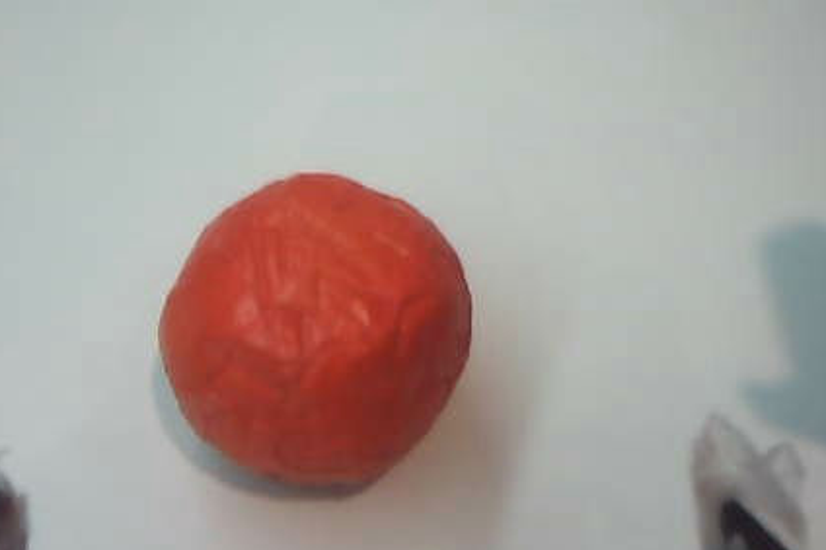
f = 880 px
required jaw opening for the orange fruit: 6.7 centimetres
measured depth of the orange fruit: 18.2 centimetres
